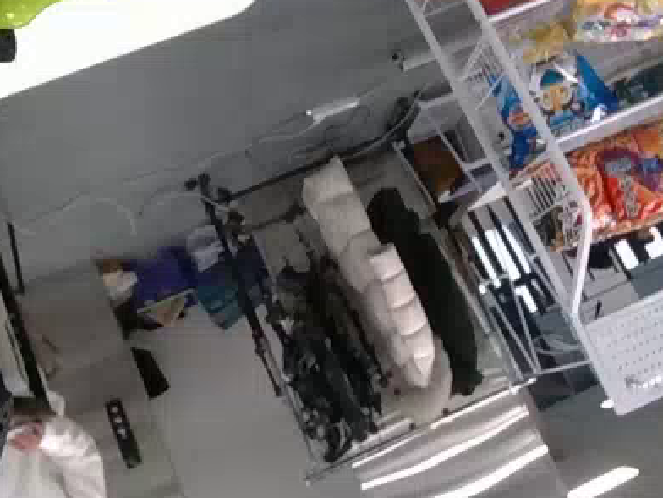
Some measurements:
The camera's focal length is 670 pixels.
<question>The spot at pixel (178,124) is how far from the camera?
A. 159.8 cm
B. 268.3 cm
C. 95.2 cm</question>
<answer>B. 268.3 cm</answer>
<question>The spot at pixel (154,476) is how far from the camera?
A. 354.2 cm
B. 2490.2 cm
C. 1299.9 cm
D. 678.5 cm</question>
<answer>A. 354.2 cm</answer>
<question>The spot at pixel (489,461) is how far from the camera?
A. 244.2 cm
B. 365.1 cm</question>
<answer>B. 365.1 cm</answer>
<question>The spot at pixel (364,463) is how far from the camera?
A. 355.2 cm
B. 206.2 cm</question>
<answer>A. 355.2 cm</answer>
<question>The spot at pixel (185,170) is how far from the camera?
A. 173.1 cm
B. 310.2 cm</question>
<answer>B. 310.2 cm</answer>
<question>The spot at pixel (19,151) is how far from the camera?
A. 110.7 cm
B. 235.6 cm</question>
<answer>B. 235.6 cm</answer>
